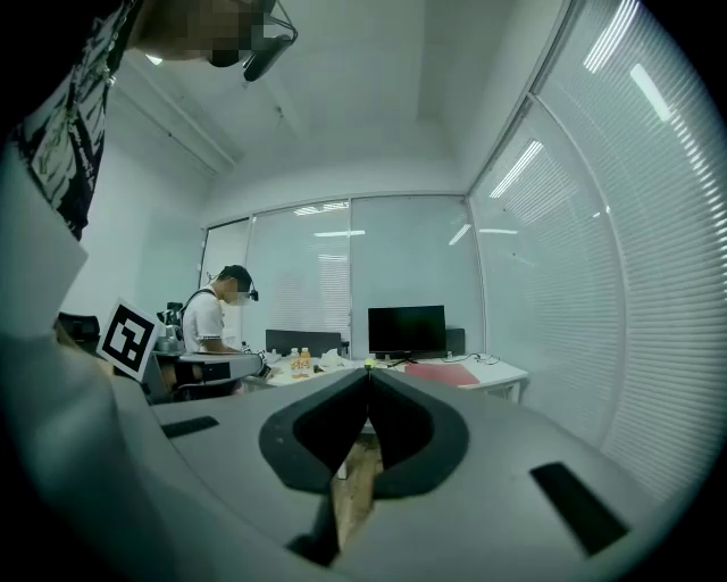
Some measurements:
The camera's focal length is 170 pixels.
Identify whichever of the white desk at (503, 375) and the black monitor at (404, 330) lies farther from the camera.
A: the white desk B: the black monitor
B
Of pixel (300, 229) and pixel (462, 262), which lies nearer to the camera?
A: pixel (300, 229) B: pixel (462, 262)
B
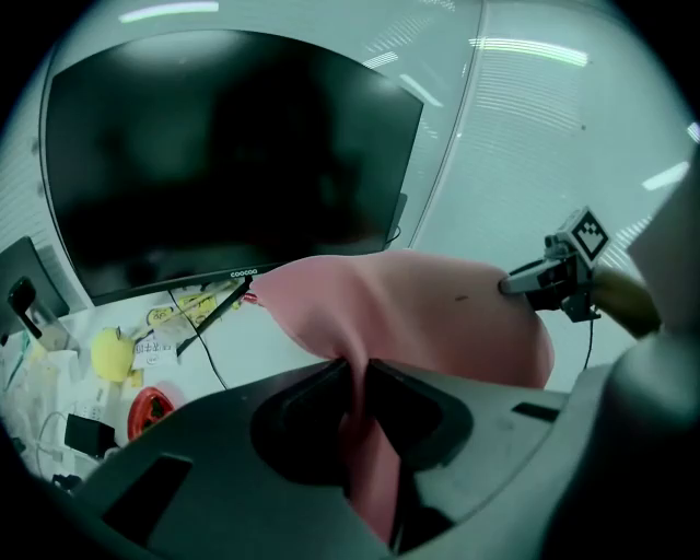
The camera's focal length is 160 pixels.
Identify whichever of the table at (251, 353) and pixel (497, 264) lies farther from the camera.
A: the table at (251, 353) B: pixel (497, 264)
B
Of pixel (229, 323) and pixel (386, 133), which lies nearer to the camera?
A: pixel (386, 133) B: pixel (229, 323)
A
